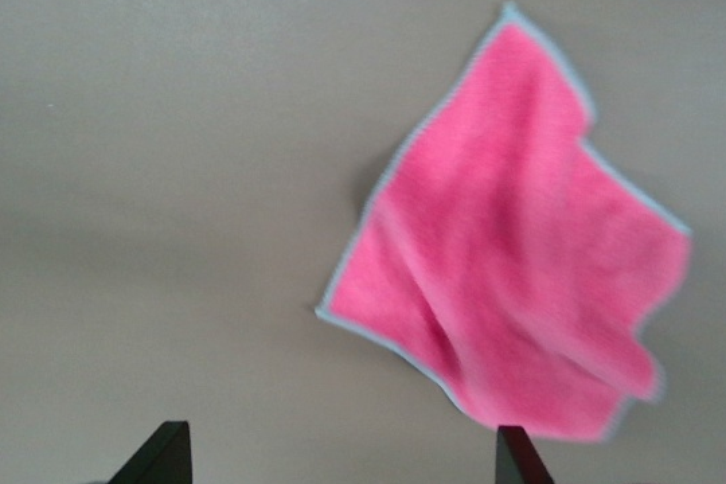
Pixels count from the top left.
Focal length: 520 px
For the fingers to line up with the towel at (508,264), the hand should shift 9.4cm right.
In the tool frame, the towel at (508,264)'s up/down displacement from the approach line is 2.7cm up.
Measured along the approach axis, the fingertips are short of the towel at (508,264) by 17.6cm.
